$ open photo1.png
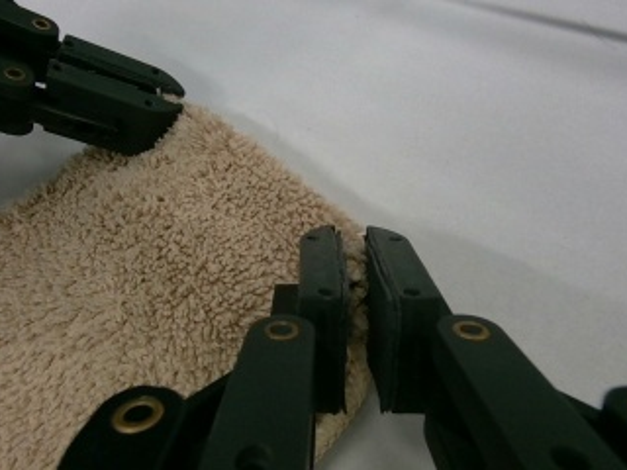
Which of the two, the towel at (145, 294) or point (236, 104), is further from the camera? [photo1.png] point (236, 104)
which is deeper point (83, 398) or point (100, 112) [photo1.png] Point (100, 112) is deeper.
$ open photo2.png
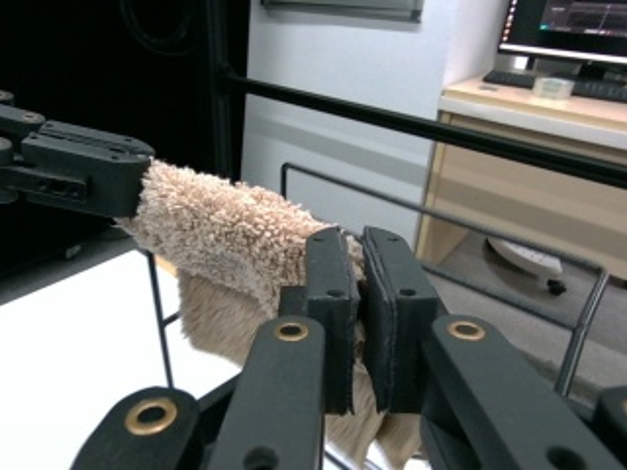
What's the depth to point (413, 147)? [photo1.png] It's 132 mm away.
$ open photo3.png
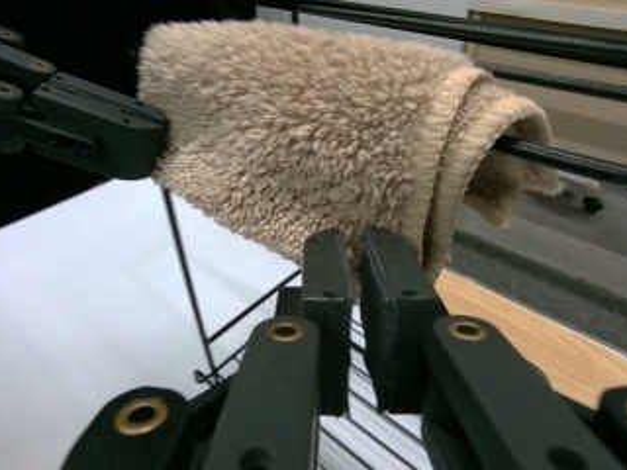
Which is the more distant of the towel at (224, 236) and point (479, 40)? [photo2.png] Point (479, 40).
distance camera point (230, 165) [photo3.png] 145 mm or so.
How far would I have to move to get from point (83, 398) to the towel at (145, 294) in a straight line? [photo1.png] About 26 mm apart.
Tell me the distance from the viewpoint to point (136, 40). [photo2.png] Around 1344 mm.
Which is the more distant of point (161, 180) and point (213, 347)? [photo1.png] I'd go with point (161, 180).
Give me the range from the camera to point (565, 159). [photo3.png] Around 103 mm.
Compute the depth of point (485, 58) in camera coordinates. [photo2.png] Point (485, 58) sits about 1447 mm away.
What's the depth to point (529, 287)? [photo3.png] It's 1255 mm away.
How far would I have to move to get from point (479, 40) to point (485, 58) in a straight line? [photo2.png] roughly 110 mm
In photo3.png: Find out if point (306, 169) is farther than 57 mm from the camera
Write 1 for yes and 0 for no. 1
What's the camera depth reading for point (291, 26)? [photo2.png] Point (291, 26) sits about 1498 mm away.
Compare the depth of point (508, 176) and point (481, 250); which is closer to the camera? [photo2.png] Point (508, 176), I think.
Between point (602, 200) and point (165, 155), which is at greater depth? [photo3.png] That's point (602, 200).
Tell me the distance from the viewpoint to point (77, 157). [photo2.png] That's 144 mm.
